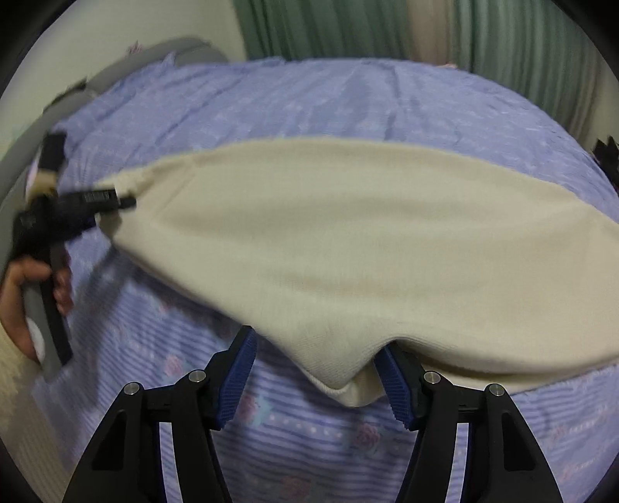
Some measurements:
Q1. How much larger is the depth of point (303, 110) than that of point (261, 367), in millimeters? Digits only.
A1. 197

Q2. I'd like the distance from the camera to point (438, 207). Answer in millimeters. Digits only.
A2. 186

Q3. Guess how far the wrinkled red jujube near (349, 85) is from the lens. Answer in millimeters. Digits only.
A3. Wrinkled red jujube not found.

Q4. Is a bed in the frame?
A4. Yes.

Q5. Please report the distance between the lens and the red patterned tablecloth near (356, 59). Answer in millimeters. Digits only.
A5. Not in frame.

